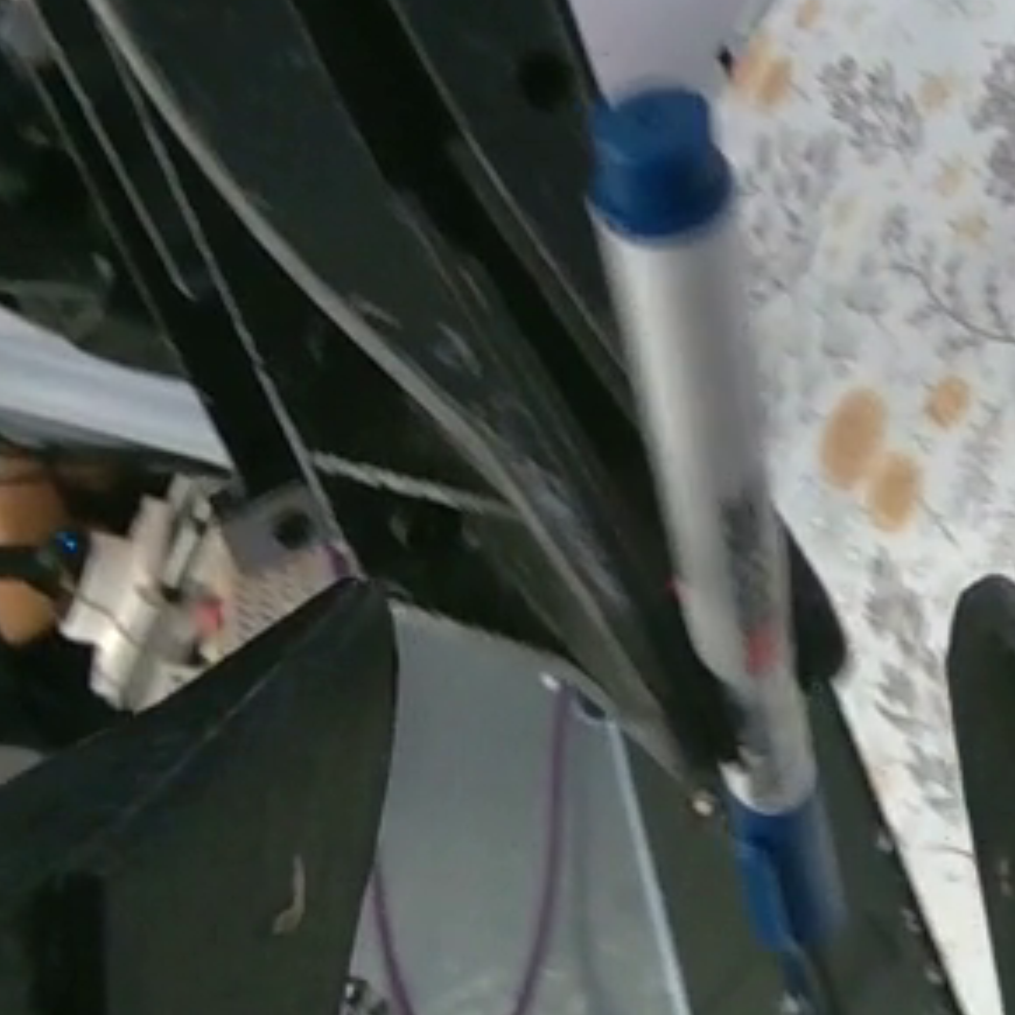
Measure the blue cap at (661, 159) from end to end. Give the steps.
True span ≈ 1.1 cm
Edge pixels: (661, 89), (661, 236)
Span in the image = 236 − 89 = 147 px
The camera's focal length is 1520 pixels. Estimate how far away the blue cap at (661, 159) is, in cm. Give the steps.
Depth = focal length × true span / span in the image = 1520 × 1.1 / 147 = 11.4 cm
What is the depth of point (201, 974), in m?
0.09
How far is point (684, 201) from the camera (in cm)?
11.0
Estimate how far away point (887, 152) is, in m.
0.62
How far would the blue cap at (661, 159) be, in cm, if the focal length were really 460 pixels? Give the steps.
Depth = focal length × true span / span in the image = 460 × 1.1 / 147 = 3.4 cm
